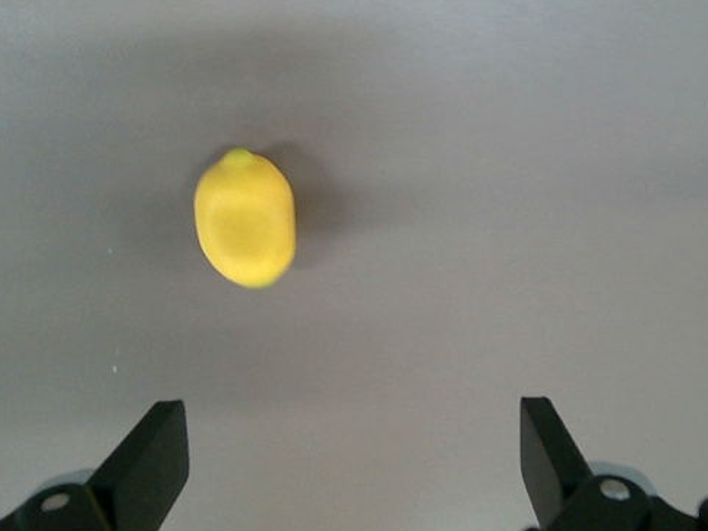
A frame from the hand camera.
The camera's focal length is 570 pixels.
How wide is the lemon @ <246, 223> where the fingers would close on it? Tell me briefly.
Best guess: 6.0 cm.
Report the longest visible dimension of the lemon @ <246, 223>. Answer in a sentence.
That's around 8.7 cm.
